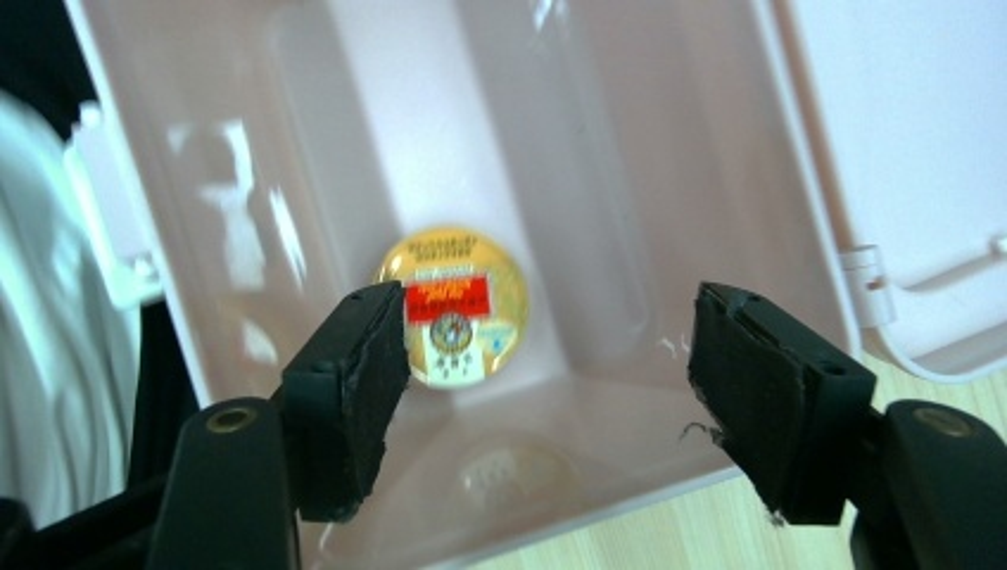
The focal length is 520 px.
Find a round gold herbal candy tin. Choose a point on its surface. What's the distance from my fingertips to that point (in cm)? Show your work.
Where the fingertips would meet: pixel (543, 314), depth ≈ 11.2 cm
Round gold herbal candy tin: pixel (457, 269), depth ≈ 22.1 cm
Forward = object depth - fingertip depth = 22.1 - 11.2 = 10.9 cm
Right of the fingertips ≈ -2.8 cm
Down from the fingertips ≈ -1.3 cm
Straight-line distance = √(forward² + right² + down²) = √(10.9² + (-2.8)² + (-1.3)²) = 11.3 cm
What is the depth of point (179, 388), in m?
0.298
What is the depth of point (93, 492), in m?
0.275
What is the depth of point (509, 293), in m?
0.223
